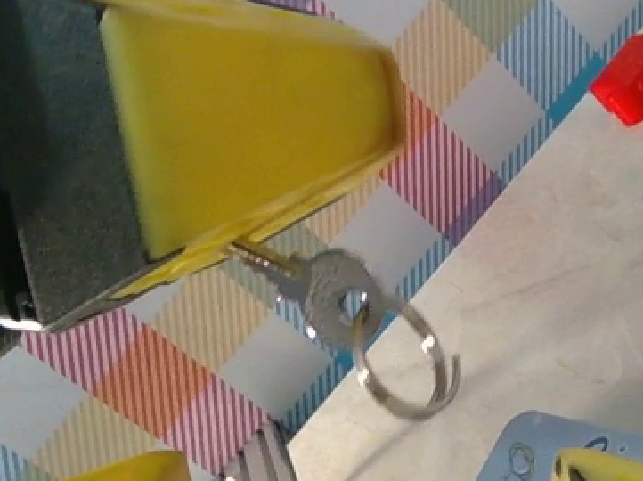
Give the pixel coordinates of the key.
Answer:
[321, 289]

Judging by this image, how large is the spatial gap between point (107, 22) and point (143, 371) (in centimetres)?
65.0

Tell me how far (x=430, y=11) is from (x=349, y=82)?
0.64 m

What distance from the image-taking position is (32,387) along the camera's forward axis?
2.255ft

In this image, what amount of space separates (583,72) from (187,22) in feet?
2.40

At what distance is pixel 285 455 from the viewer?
66.0 cm

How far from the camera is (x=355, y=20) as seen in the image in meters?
0.68

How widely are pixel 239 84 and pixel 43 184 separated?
0.125ft

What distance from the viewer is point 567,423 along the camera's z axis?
298mm

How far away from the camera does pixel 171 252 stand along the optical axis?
0.321ft

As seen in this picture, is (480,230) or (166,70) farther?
(480,230)

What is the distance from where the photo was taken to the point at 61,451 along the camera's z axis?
2.315 feet

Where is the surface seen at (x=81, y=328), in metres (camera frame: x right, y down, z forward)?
(-0.230, 0.084, 0.685)

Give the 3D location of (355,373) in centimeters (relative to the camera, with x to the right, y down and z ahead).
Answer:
(3.2, 12.3, 65.6)

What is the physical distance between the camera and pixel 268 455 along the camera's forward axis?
0.68m

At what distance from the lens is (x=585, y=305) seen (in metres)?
0.46

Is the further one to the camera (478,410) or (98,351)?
(98,351)

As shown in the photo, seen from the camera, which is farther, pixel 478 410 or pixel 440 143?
pixel 440 143
